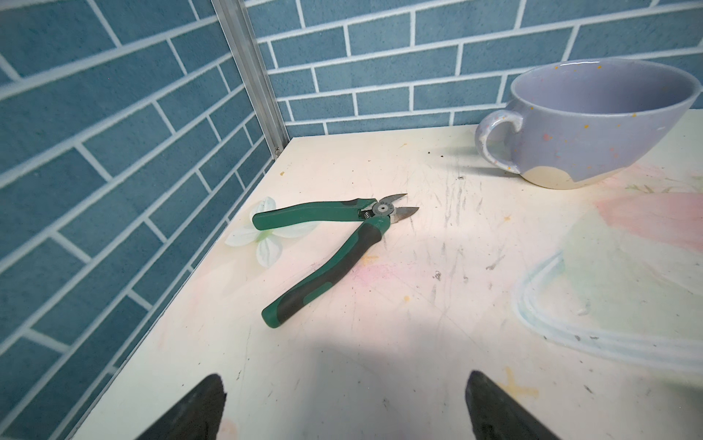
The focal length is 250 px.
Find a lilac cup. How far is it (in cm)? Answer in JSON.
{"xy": [572, 116], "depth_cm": 18.5}
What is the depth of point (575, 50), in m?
0.31
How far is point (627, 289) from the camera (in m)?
0.17
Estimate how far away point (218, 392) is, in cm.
8.8
